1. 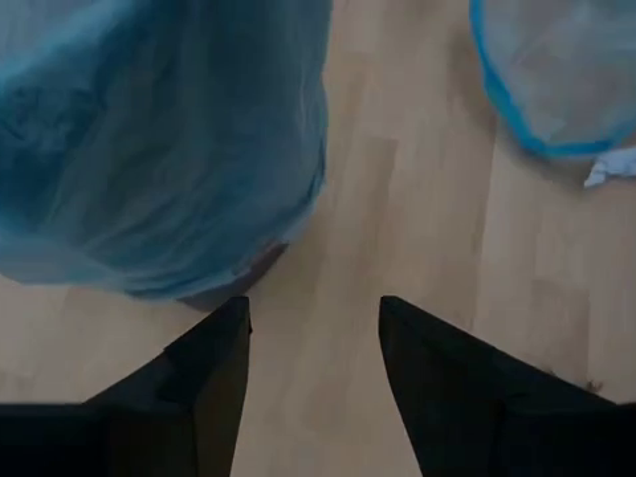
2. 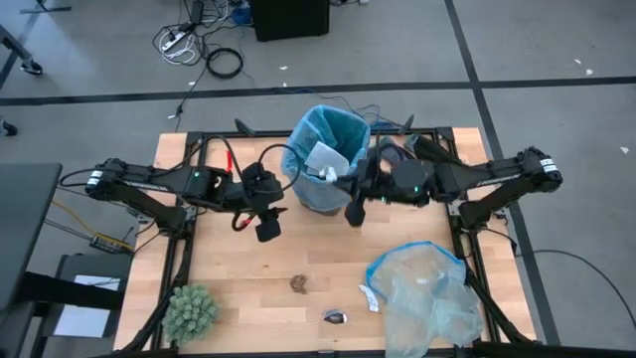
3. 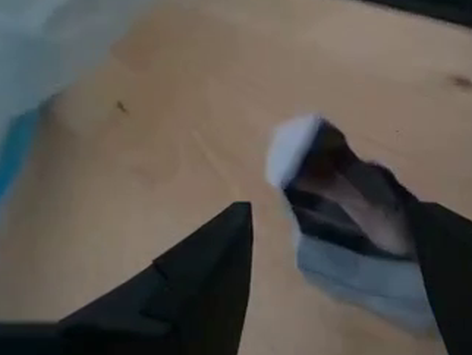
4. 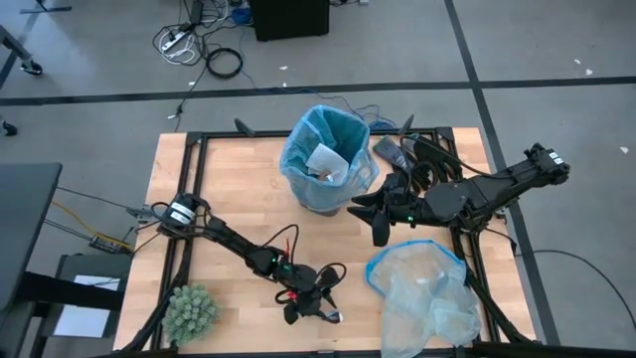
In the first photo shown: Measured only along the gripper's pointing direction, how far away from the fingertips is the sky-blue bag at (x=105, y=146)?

roughly 1.0 inches

